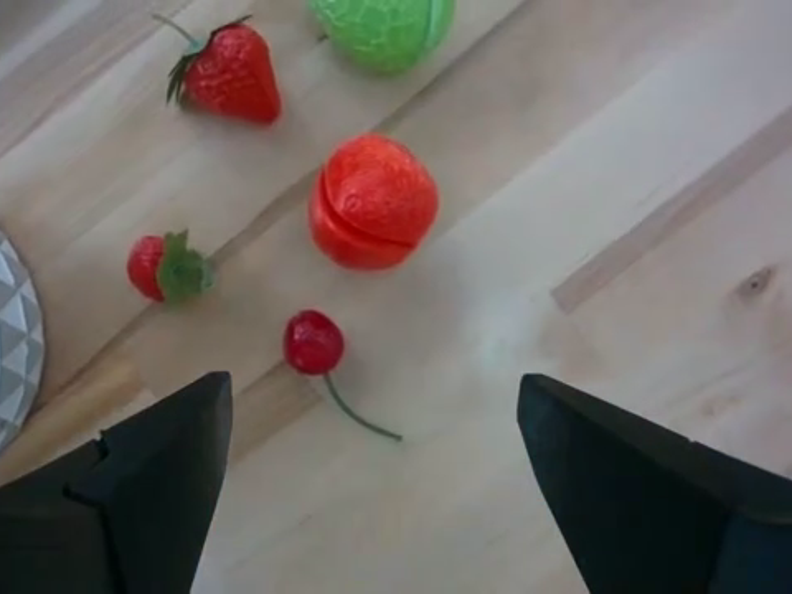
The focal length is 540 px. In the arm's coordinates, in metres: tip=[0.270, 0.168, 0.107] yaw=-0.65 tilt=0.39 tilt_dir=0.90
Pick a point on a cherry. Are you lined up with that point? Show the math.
Cherry: at (312, 340)
Spot straight below the gripper: (354, 361)
Offset right in the image ≈ -0.016 m
Offset up in the image ≈ 0.009 m
Image right, in the arm's axes = (cos(yaw), sin(yaw)) = (cos(-0.65), sin(-0.65)) = (0.796, -0.605)
Image up, in the arm's axes = (-sin(yaw), cos(yaw)) = (0.605, 0.796)
Move = offset right * image right + offset up * image up = -0.016 * (0.796, -0.605) + 0.009 * (0.605, 0.796) = (-0.007, 0.017) m
New position = tip + move = (0.270, 0.168) + (-0.007, 0.017) = (0.263, 0.185) m
Distance to move = sqrt((-0.007)^2 + 0.017^2) = 0.018 m
Lined up (within 0.02 m)? 0.018 < 0.02, so yes
